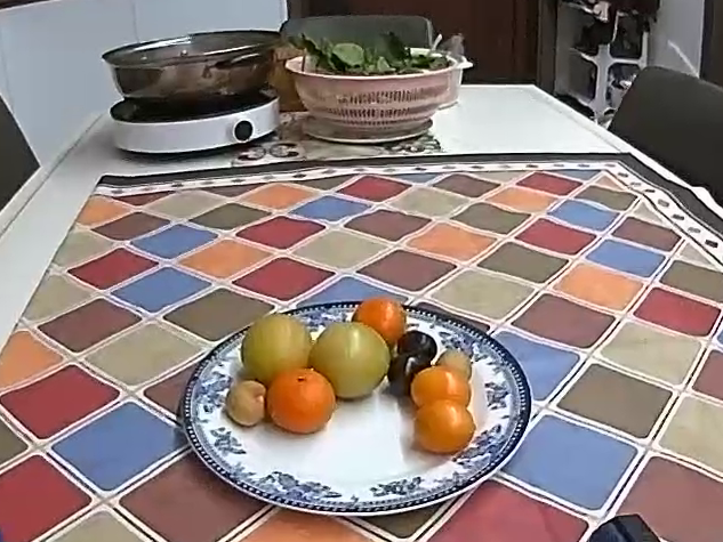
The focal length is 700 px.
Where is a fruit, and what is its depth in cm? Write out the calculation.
Pixel: (352, 374)
Opposite edges: (325, 326), (376, 388)
Apparent size = √((376 − 325)² + (388 − 326)²) = 80 px
Actual size ≈ 4.9 cm
Distance from the camera = focal length × actual size / apparent size = 700 × 4.9 / 80 = 42.9 cm
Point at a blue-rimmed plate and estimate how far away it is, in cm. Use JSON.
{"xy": [455, 477], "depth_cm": 36.2}
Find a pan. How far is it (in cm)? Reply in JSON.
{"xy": [192, 66], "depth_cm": 86.8}
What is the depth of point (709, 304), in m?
0.53
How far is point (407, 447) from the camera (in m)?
0.40
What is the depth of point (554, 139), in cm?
95.8
